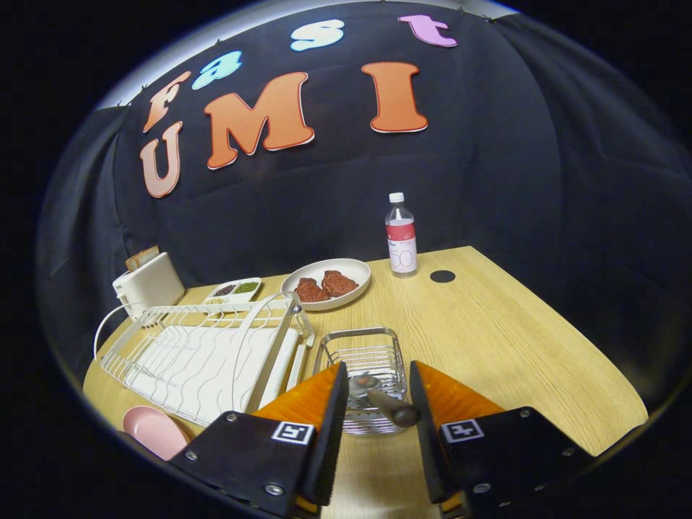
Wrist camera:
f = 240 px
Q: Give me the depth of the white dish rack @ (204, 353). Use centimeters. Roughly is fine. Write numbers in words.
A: thirty-one centimetres
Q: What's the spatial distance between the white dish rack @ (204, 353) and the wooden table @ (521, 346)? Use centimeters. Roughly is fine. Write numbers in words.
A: forty-six centimetres
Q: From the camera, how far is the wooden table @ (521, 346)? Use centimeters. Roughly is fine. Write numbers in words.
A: twenty-one centimetres
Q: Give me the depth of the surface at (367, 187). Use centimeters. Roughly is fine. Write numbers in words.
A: fifty-seven centimetres
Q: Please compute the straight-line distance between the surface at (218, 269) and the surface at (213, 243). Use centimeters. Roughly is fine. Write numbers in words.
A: ten centimetres
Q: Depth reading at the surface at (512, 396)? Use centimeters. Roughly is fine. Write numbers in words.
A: fourteen centimetres
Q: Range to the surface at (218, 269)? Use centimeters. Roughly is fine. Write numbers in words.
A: seventy-one centimetres
